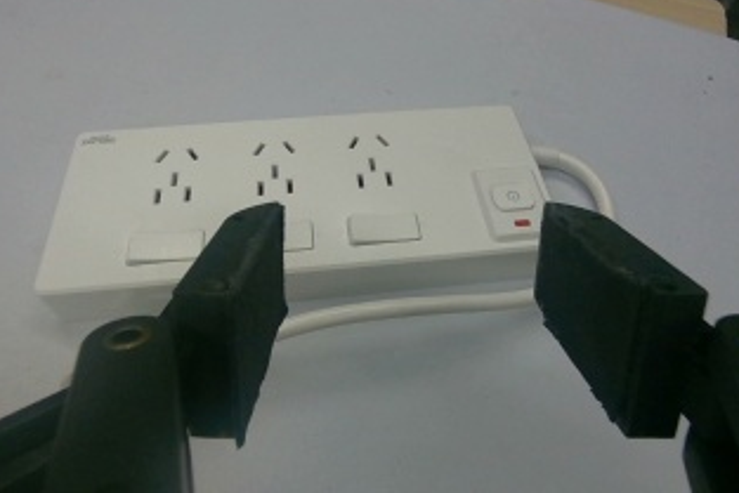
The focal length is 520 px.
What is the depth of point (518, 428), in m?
0.193
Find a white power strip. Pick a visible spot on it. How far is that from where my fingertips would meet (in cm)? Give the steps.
Where the fingertips would meet: at (405, 239), depth: about 11.2 cm
White power strip: at (409, 189), depth: about 22.8 cm
Forward = object depth - fingertip depth = 22.8 - 11.2 = 11.6 cm
Right of the fingertips: about 1.1 cm
Down from the fingertips: about -1.5 cm
Straight-line distance = sqrt(forward^2 + right^2 + down^2) = sqrt(11.6^2 + 1.1^2 + (-1.5)^2) = 11.7 cm
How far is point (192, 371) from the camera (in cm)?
7.2
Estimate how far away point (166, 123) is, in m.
0.281
